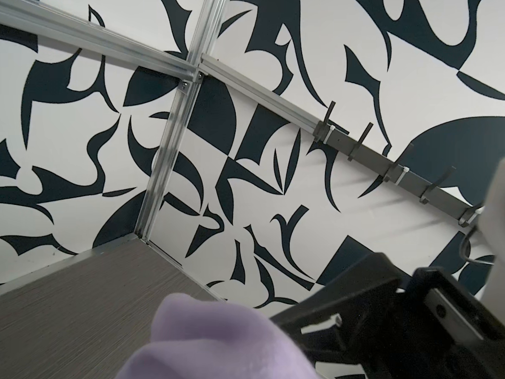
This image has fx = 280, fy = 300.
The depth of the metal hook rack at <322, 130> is 56.1 cm.
